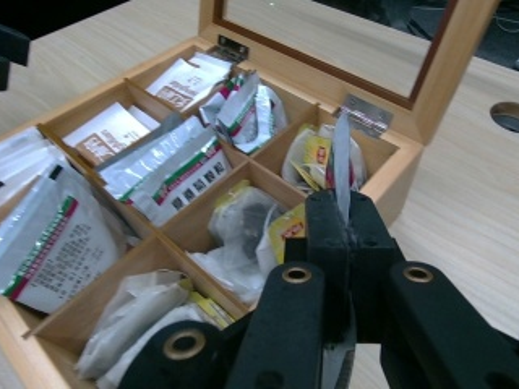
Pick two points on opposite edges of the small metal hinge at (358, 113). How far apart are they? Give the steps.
Actual span: about 3.5 cm
Opposite edges: (342, 105), (386, 127)
Apparent span = sqrt((386 - 342)^2 + (127 - 105)^2) = 49 px
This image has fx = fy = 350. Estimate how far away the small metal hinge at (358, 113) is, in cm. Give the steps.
Distance from the camera = focal length * actual span / apparent span = 350 * 3.5 / 49 = 25.0 cm
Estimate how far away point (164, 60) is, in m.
0.295
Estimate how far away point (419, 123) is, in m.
0.226
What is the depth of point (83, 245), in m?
0.200
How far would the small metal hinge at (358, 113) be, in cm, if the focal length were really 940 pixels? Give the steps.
Distance from the camera = focal length * actual span / apparent span = 940 * 3.5 / 49 = 67.1 cm
